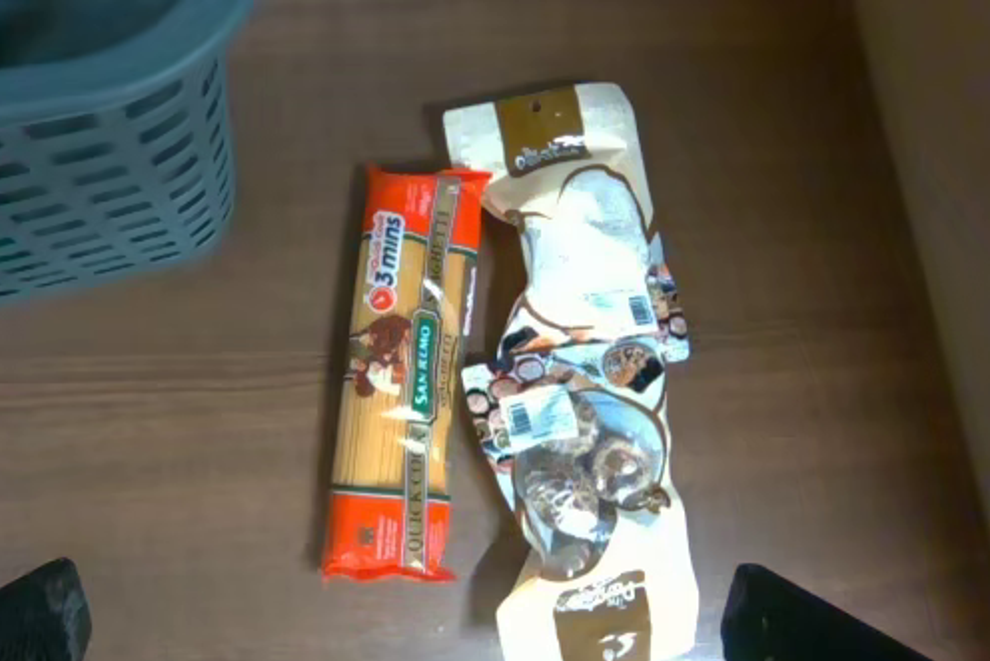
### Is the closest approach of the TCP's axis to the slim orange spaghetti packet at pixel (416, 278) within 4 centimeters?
no

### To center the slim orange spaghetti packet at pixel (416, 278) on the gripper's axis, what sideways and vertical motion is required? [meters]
The gripper should go 0.004 meters to the right and 0.069 meters down.

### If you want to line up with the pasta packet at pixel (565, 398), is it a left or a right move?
The pasta packet at pixel (565, 398)? right.

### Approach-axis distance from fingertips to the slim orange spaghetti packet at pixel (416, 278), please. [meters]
0.371 meters from the fingertips.

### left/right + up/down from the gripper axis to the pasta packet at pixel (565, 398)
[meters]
The sideways and vertical offset from the gripper's axis to the pasta packet at pixel (565, 398) is 0.112 meters to the right and 0.150 meters down.

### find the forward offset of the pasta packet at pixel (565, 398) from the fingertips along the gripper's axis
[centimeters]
I'd say 34.2 centimeters.

